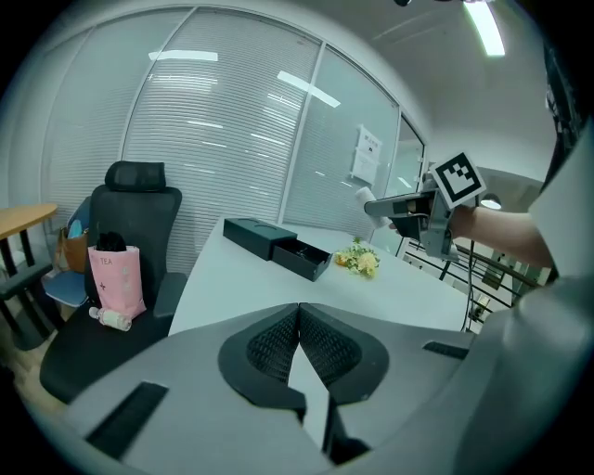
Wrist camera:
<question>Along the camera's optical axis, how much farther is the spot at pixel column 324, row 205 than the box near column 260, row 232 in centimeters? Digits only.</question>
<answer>70.4</answer>
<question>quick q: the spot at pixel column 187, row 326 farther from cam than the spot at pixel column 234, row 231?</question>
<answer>No.</answer>
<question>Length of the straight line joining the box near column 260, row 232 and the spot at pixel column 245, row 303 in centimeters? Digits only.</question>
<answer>23.9</answer>
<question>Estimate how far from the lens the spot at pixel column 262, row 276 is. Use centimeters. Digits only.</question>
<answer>32.7</answer>
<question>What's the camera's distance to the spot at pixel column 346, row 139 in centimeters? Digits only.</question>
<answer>102.6</answer>
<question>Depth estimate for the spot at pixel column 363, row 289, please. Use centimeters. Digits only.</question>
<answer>35.9</answer>
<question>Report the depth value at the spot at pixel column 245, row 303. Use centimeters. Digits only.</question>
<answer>22.9</answer>
